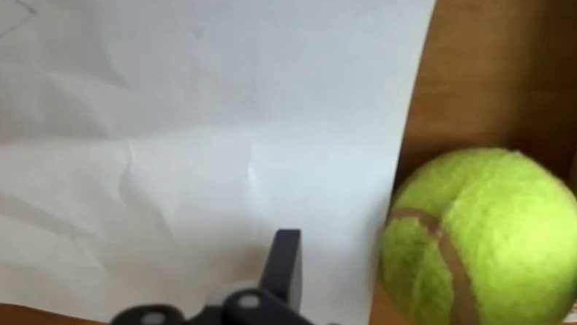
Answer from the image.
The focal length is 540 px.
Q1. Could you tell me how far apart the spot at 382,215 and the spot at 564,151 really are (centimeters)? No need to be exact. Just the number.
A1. 6

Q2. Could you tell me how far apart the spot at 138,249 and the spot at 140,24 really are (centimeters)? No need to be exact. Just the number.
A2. 9

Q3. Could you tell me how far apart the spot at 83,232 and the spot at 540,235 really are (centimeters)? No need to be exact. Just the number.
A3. 15

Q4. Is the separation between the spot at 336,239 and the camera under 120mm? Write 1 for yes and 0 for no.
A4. 0

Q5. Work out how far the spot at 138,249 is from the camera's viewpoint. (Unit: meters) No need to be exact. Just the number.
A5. 0.19

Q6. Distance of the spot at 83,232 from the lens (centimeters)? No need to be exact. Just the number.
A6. 19

